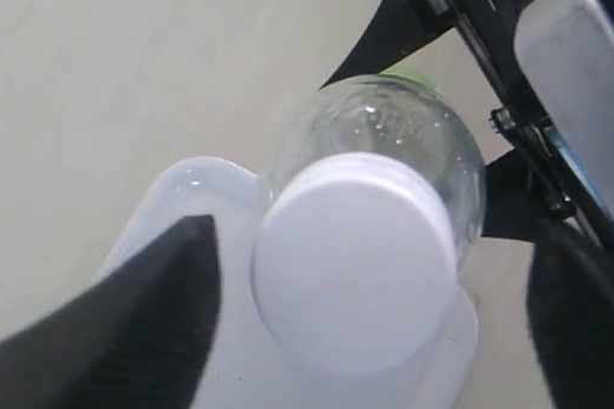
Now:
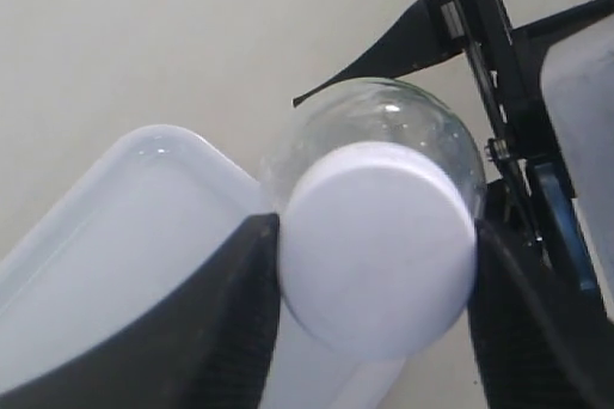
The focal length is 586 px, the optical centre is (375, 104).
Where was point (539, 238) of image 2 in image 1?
[567, 198]
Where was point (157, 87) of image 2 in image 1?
[179, 122]
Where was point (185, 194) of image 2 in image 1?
[227, 218]
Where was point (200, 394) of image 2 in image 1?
on the gripper
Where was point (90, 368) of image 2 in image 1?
on the gripper
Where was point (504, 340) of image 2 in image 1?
on the gripper
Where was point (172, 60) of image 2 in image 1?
[187, 92]
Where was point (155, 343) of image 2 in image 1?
on the gripper
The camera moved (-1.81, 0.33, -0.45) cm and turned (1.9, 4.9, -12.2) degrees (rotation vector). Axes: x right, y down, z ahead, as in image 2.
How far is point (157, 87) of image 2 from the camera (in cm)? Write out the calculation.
Match in image 1: (179, 122)
Lens distortion: small
Corrected for the turn = (179, 122) rotated by (-1.9, -4.9, 12.2) degrees = (120, 94)
Disparity in x = 120 - 157 = -37 px
Pixels from centre = 120 - 375 = -255 px
Depth = (focal length · move right - pixels from centre · move ahead) / disparity = (586 · (-1.81) - (-255) · (-0.45)) / (-37) = (-1060.66 - 114.75) / (-37) = -1175.41 / (-37) = 31.8 cm
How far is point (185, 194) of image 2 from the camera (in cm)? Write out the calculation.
Match in image 1: (227, 218)
Lens distortion: small
Corrected for the turn = (227, 218) rotated by (-1.9, -4.9, 12.2) degrees = (148, 201)
Disparity in x = 148 - 185 = -37 px
Pixels from centre = 148 - 375 = -227 px
Depth = (focal length · move right - pixels from centre · move ahead) / disparity = (586 · (-1.81) - (-227) · (-0.45)) / (-37) = (-1060.66 - 102.15) / (-37) = -1162.81 / (-37) = 31.4 cm
